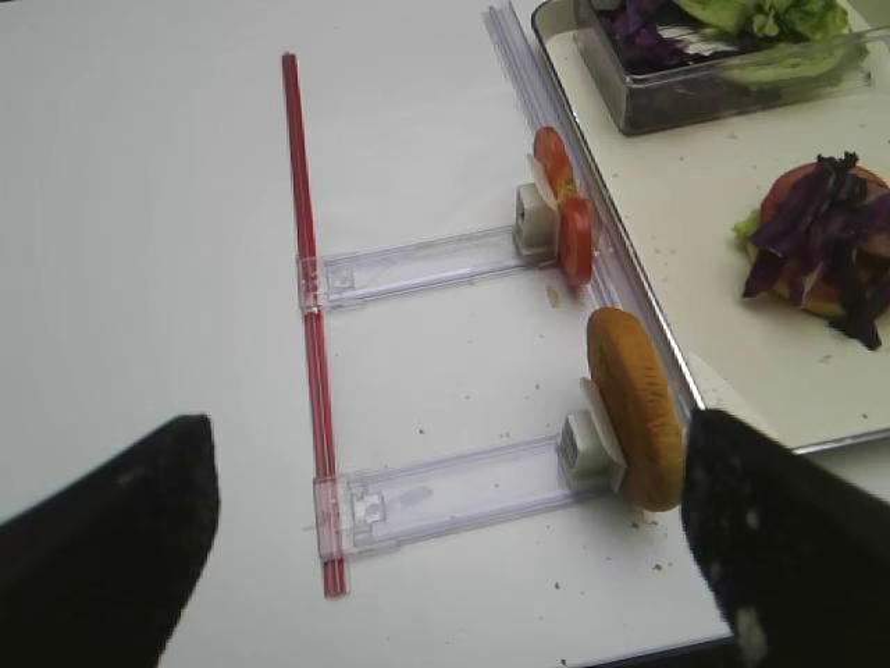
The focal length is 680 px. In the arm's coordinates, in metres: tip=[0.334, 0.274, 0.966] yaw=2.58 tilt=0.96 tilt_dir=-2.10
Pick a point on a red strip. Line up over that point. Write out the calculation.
Red strip: pixel (313, 320)
Where the gripper would land: (467, 635)
Offset right in the image ≈ -0.086 m
Offset up in the image ≈ 0.166 m
Image right, in the arm's axes = (cos(yaw), sin(yaw)) = (cos(2.58), sin(2.58)) = (-0.846, 0.533)
Image up, in the arm's axes = (-sin(yaw), cos(yaw)) = (-0.533, -0.846)
Move = offset right * image right + offset up * image up = -0.086 * (-0.846, 0.533) + 0.166 * (-0.533, -0.846) = (-0.016, -0.186) m
New position = tip + move = (0.334, 0.274) + (-0.016, -0.186) = (0.318, 0.088) m
Distance to move = sqrt((-0.016)^2 + (-0.186)^2) = 0.187 m
Already lined up (within 0.02 m)? 0.187 >= 0.02, so no
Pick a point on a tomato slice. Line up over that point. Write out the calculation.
Tomato slice: pixel (576, 212)
Where the gripper would land: (467, 635)
Offset right in the image ≈ 0.062 m
Offset up in the image ≈ 0.188 m
Image right, in the arm's axes = (cos(yaw), sin(yaw)) = (cos(2.58), sin(2.58)) = (-0.846, 0.533)
Image up, in the arm's axes = (-sin(yaw), cos(yaw)) = (-0.533, -0.846)
Move = offset right * image right + offset up * image up = 0.062 * (-0.846, 0.533) + 0.188 * (-0.533, -0.846) = (-0.153, -0.126) m
New position = tip + move = (0.334, 0.274) + (-0.153, -0.126) = (0.181, 0.148) m
Distance to move = sqrt((-0.153)^2 + (-0.126)^2) = 0.198 m
Already lined up (within 0.02 m)? 0.198 >= 0.02, so no
